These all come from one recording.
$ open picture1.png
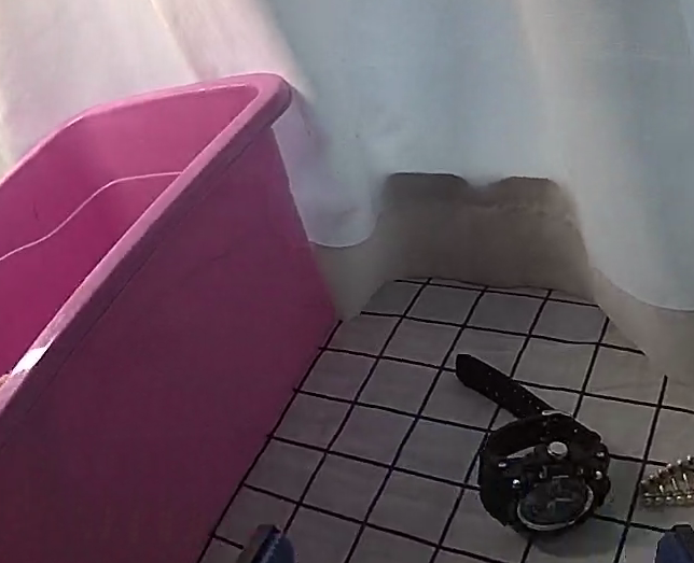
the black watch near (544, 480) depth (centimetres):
29.2
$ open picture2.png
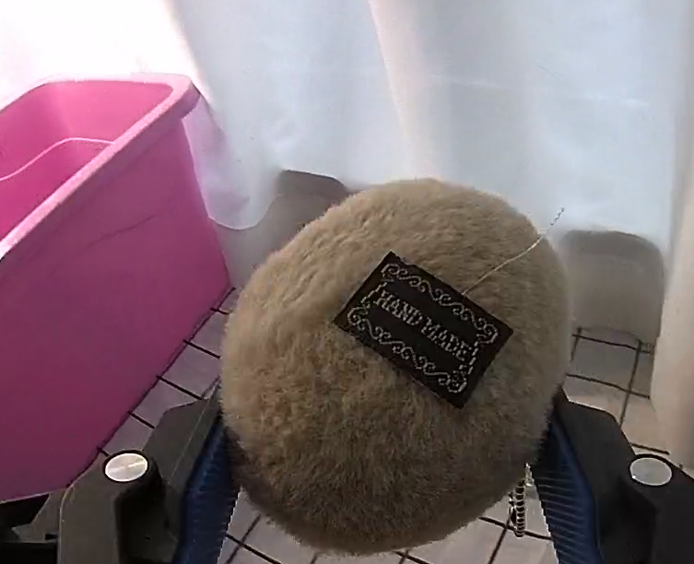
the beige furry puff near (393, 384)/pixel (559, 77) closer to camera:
beige furry puff near (393, 384)
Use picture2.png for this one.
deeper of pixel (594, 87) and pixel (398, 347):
pixel (594, 87)
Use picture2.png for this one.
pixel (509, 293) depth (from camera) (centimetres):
9.1
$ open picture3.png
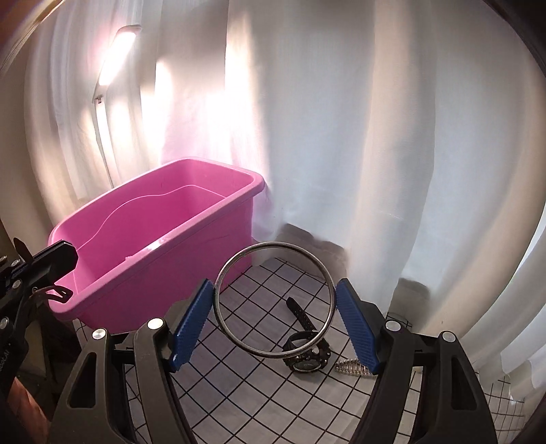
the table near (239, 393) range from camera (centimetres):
23.2
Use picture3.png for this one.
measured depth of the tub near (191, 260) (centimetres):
26.4
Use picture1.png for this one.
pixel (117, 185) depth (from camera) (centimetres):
53.5
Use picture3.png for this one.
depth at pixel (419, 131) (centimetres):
13.2
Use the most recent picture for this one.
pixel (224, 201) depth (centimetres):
26.3
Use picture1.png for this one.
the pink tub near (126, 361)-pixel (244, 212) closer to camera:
pink tub near (126, 361)
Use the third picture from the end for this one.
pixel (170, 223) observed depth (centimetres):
31.1
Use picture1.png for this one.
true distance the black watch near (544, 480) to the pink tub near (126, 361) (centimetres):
21.0
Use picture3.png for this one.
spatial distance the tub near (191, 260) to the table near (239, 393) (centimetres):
20.3
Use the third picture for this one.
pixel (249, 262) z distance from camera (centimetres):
42.2
